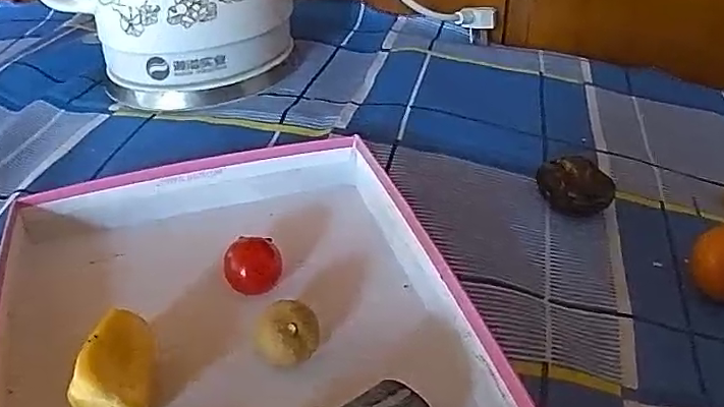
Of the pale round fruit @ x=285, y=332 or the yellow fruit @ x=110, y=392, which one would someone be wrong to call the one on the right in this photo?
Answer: The yellow fruit.
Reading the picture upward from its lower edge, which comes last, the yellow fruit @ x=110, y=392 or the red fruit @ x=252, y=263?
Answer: The red fruit.
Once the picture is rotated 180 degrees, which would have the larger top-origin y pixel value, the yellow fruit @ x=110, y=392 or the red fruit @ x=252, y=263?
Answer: The red fruit.
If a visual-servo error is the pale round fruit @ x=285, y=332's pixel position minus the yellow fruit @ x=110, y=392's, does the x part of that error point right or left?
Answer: Right.
